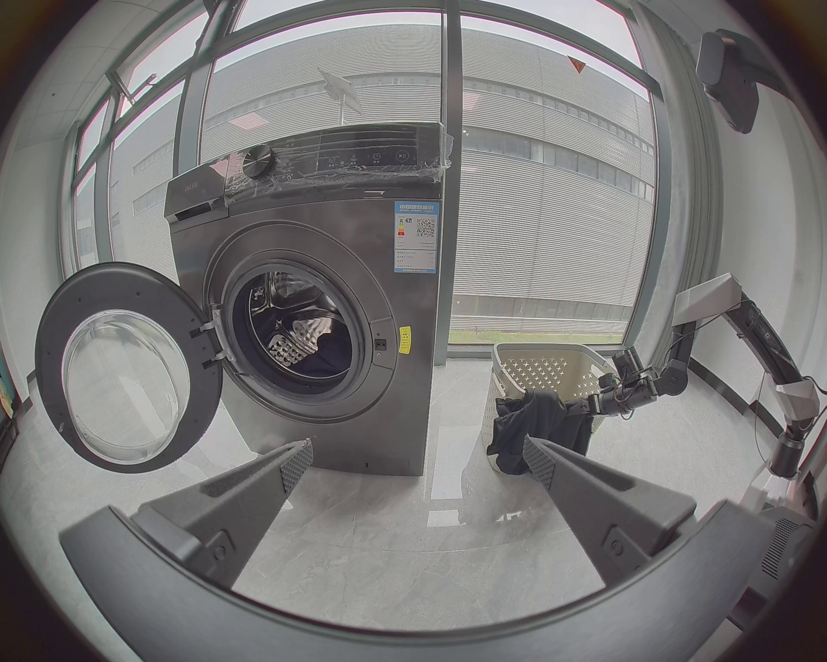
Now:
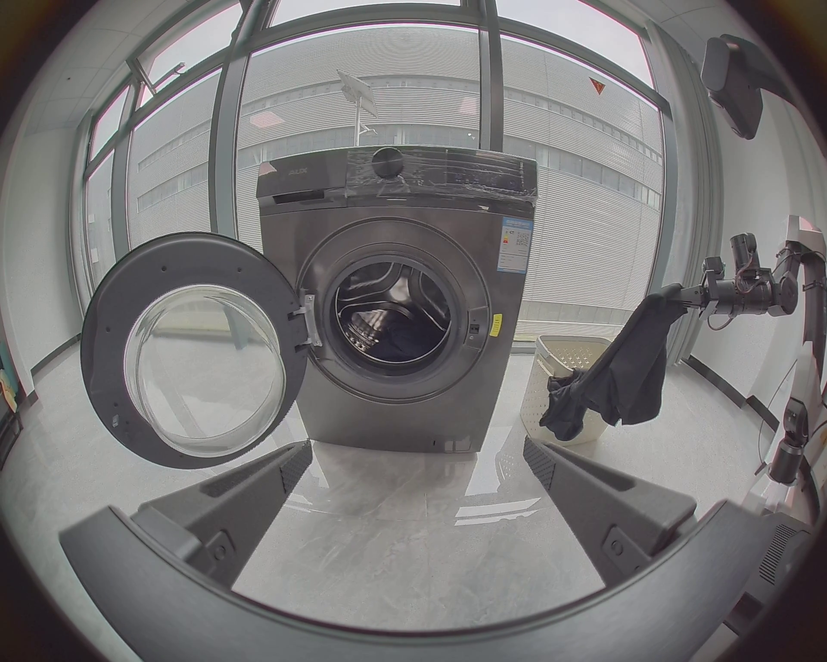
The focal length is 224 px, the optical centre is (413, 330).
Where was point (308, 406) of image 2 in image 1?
[240, 419]
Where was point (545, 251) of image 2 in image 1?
[521, 245]
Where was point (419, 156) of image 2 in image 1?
[291, 146]
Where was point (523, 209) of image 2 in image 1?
[422, 189]
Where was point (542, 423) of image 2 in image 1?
[489, 452]
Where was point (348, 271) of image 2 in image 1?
[240, 284]
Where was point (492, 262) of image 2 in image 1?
[388, 262]
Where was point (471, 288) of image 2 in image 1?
[368, 295]
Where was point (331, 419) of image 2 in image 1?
[264, 434]
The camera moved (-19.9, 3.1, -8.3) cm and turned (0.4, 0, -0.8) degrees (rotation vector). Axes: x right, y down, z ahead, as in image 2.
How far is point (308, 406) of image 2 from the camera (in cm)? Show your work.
In image 1: (240, 419)
Lens distortion: too large to triangulate
Depth by eye ≈ 61.4 cm
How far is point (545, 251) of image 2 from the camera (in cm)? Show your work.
In image 1: (521, 245)
Lens distortion: too large to triangulate
Depth by eye ≈ 114.4 cm
